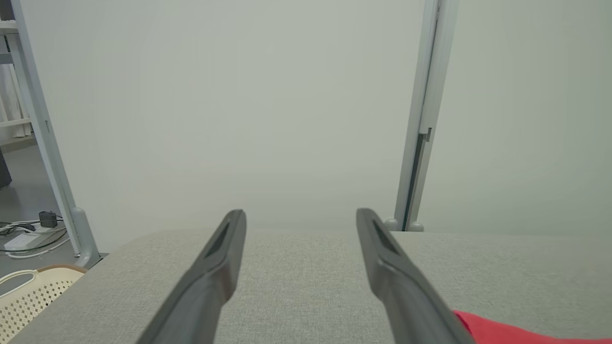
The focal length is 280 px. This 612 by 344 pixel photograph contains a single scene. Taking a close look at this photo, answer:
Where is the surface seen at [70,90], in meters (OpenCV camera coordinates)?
(-0.635, -0.221, 0.750)

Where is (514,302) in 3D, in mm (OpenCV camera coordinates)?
(240, 150, 297)

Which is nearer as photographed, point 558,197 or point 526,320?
point 526,320

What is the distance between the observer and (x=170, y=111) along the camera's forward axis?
0.752m

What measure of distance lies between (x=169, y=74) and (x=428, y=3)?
2.088ft

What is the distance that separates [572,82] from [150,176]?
1.119 metres

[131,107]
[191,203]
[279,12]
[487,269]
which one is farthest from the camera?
[191,203]

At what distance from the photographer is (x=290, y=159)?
768mm

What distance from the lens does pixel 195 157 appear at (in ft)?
2.579

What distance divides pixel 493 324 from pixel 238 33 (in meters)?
0.727

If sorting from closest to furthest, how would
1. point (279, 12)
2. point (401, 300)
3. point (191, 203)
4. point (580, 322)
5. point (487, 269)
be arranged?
1. point (401, 300)
2. point (580, 322)
3. point (487, 269)
4. point (279, 12)
5. point (191, 203)

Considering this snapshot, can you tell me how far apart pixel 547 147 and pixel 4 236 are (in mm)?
2005

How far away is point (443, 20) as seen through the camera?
635mm

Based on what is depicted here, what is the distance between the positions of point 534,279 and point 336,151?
1.658 ft

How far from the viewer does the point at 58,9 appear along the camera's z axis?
0.688 meters

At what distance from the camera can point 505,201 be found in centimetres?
73.9

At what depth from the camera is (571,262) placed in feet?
1.252

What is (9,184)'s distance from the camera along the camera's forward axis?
1.762 meters

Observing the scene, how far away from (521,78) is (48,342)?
37.34 inches

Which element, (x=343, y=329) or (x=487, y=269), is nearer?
(x=343, y=329)

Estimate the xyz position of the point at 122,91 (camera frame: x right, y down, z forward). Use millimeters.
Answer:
(-485, -211, 743)

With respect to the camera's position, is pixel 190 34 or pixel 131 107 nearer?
pixel 190 34

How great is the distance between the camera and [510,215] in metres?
0.748
